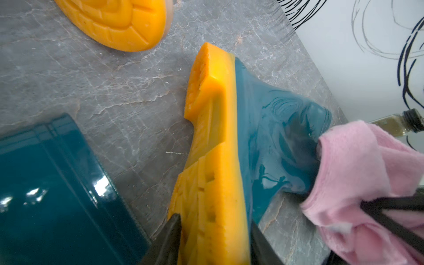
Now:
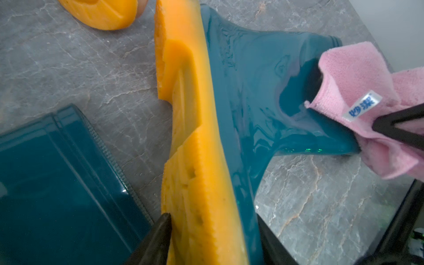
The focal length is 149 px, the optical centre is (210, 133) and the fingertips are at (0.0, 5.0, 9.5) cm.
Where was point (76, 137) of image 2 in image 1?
[72, 146]
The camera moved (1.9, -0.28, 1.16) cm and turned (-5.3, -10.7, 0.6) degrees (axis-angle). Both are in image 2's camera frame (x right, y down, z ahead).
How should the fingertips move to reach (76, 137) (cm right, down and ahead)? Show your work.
Same point in image 1: (72, 146)
Lens distortion: small
With the camera's turn undone = (72, 146) rotated by (5.3, 10.7, -0.6) degrees = (117, 132)
Disparity in x = 117 - 76 = 41 px
Pixels from centre = 117 - 210 = -93 px
Depth = (focal length * move right - pixels from centre * move ahead) / disparity = (149 * 1.9 - (-93) * 1.16) / 41 = (283.1 - (-107.88)) / 41 = 390.98 / 41 = 9.5 cm
Right of the camera = (x - centre x) * depth / focal length = (76 - 210) * 9.5 / 149 = -8.5 cm
Down from the camera = (y - centre y) * depth / focal length = (137 - 133) * 9.5 / 149 = 0.3 cm
From the fingertips = (right, down, depth) - fingertips = (-8.5, 0.3, 9.5) - (0.0, 5.0, 9.5) = (-8.5, -4.7, 0.0) cm
Would the fingertips close on that exact spot? no
